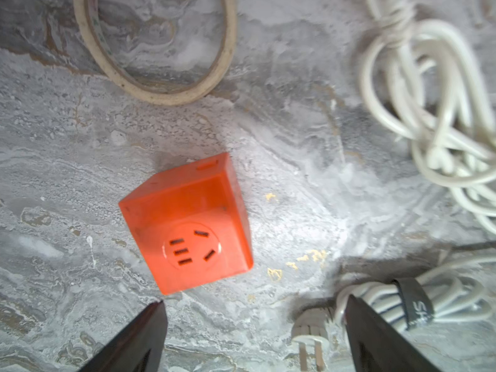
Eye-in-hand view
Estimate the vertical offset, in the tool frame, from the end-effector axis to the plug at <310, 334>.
It's 10.5 cm down in the gripper's frame.

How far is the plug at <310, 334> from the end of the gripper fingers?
Around 12.6 cm, I'd say.

